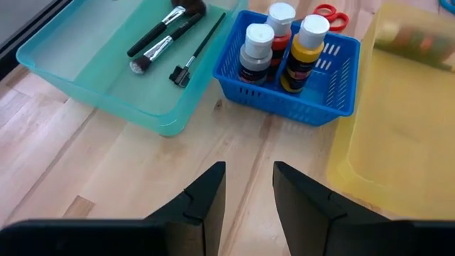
Seen from the gripper's frame, the fingertips reach the silver ferrule at x=152, y=53 by moving 12 cm left, 5 cm up and 24 cm forward.
The lateral and vertical move bringing the gripper in line with the thin black-handled brush at x=139, y=65 is 13 cm left and 3 cm up.
Given the yellow tray at x=391, y=167 and the blue basket at x=308, y=109, the closer one to the gripper is the blue basket.
The thin black-handled brush at x=139, y=65 lies ahead of the gripper tips, along the gripper axis, by 22 cm.
